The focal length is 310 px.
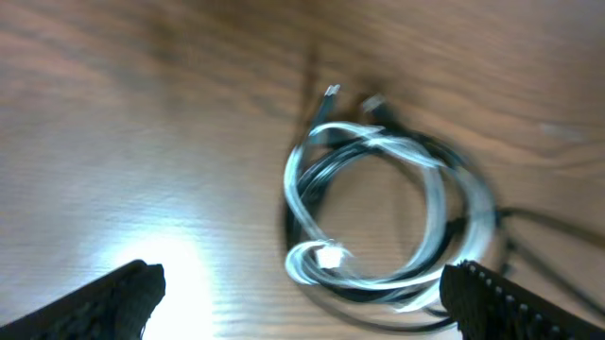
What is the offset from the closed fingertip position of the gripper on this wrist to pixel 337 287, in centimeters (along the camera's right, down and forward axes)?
(2.8, 6.5, 16.3)

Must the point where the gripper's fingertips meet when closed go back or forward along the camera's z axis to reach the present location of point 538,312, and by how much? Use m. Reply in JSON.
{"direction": "back", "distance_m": 0.031}

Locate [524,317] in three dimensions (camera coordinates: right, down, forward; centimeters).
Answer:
(4.8, 3.3, 6.7)

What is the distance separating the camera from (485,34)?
0.891 ft

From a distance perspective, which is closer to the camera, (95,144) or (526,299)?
(526,299)

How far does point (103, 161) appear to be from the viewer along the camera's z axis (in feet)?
0.587

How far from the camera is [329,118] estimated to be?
0.228 meters

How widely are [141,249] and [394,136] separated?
0.667ft

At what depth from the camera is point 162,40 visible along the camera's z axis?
7.06 inches

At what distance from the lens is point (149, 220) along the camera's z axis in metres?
0.194

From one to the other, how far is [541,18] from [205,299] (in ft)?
1.283

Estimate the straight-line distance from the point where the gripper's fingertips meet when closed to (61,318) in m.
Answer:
0.059

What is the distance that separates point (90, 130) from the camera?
174 millimetres

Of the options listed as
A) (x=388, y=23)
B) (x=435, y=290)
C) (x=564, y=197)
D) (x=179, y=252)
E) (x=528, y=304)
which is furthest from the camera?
(x=564, y=197)

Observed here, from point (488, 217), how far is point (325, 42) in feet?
0.800

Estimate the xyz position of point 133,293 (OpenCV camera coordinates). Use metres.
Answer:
(-0.048, 0.034, 0.085)

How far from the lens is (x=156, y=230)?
19.7cm

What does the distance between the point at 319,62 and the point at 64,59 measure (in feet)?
0.497

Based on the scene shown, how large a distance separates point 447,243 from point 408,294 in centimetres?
6.2

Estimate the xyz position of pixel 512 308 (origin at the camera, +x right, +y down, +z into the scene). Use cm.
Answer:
(4.8, 3.2, 7.0)

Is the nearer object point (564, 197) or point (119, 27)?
point (119, 27)

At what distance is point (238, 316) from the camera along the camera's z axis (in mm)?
229

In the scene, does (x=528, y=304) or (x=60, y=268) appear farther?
(x=60, y=268)

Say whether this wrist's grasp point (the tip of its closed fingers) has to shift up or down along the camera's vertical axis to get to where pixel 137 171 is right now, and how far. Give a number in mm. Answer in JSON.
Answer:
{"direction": "up", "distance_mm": 33}

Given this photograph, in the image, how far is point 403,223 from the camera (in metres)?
0.273

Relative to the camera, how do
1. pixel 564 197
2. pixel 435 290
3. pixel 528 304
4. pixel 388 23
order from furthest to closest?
pixel 564 197 > pixel 435 290 > pixel 388 23 > pixel 528 304

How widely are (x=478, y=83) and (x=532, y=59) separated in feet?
0.249
